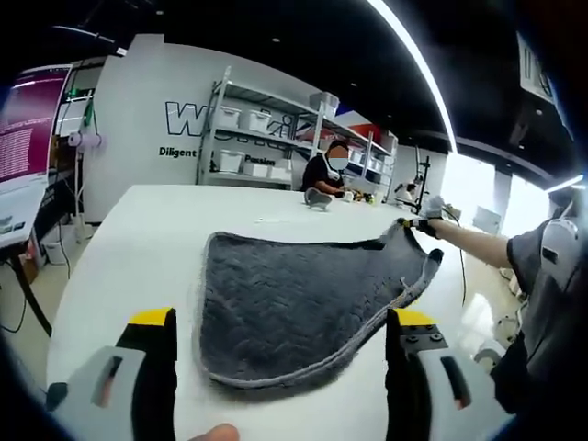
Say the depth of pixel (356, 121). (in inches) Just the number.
157.6

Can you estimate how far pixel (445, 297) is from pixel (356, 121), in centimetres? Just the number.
469.1

